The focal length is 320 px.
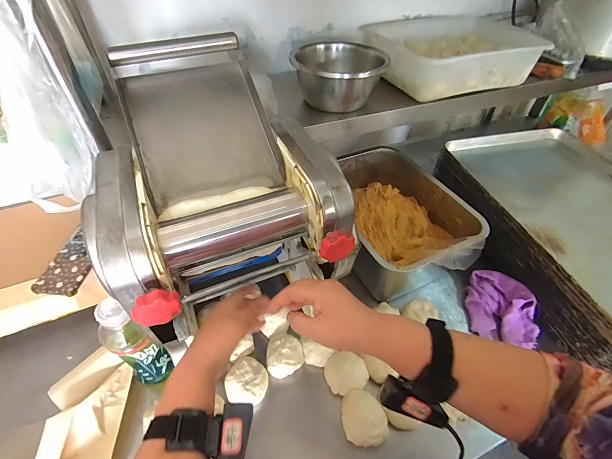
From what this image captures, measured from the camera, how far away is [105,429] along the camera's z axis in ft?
1.632

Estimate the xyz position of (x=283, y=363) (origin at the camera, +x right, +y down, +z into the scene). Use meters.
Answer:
(-0.039, 0.233, 0.562)

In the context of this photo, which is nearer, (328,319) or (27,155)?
(328,319)

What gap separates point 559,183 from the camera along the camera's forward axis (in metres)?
0.842

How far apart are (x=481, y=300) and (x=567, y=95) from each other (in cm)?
78.9

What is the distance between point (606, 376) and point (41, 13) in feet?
2.260

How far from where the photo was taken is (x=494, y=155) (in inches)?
34.49

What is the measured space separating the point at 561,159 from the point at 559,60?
0.873 feet

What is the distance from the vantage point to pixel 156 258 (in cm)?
33.0

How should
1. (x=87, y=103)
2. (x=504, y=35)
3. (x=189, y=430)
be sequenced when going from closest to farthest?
(x=189, y=430)
(x=87, y=103)
(x=504, y=35)

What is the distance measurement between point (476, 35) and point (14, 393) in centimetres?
125.3

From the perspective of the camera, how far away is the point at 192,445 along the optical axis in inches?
12.45

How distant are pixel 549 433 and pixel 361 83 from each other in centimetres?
58.4

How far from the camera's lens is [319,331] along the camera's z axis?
1.113 feet

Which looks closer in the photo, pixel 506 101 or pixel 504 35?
pixel 504 35

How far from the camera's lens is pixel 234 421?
346mm

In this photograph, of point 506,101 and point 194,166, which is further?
point 506,101

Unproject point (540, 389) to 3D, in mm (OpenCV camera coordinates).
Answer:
(210, 143, 292)

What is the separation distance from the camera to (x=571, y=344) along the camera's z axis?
59.6 centimetres

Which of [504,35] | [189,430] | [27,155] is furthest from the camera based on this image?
[504,35]

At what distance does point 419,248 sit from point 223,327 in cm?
42.3

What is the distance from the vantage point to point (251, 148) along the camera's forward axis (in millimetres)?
475

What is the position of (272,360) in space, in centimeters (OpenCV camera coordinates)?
(-5.9, 23.0, 56.8)
